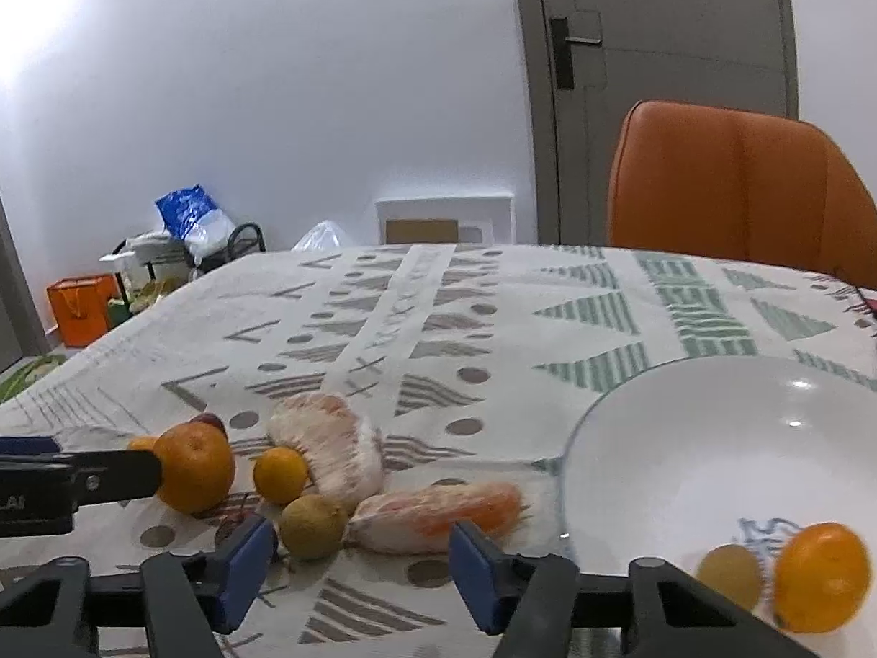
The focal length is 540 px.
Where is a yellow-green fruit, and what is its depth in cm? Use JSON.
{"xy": [314, 524], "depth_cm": 20.0}
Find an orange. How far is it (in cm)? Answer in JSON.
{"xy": [198, 465], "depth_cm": 22.8}
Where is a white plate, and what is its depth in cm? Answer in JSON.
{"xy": [705, 452], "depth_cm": 20.4}
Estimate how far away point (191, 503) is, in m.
0.231
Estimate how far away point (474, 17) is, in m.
1.295
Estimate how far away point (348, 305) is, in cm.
42.5
